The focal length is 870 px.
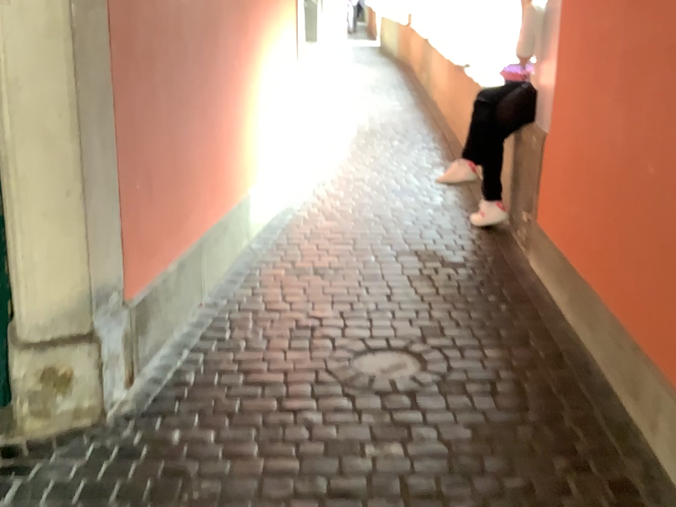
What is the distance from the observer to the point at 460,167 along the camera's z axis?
4.74 meters

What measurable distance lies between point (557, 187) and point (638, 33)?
1.12 m

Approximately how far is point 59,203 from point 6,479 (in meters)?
0.79

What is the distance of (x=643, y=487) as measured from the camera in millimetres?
2394

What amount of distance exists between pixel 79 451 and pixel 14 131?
95 centimetres

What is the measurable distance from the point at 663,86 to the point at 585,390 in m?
1.05

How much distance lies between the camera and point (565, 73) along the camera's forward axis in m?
3.73

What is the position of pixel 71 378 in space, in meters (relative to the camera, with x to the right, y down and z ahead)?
(-0.79, 0.37, 2.60)

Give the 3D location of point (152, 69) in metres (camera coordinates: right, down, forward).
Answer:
(-0.63, -0.62, 2.95)

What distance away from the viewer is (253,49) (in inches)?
172

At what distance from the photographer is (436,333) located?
3434 millimetres

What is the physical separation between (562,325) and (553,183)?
716 millimetres

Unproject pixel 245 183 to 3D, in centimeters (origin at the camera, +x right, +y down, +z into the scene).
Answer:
(-47, -35, 439)

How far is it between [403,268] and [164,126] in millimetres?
1532

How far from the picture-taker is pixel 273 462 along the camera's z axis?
8.29ft

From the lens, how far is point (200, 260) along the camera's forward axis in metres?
3.62

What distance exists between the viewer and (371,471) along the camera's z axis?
97.6 inches

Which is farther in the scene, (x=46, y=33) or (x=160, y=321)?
(x=160, y=321)

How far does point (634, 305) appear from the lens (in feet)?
9.18
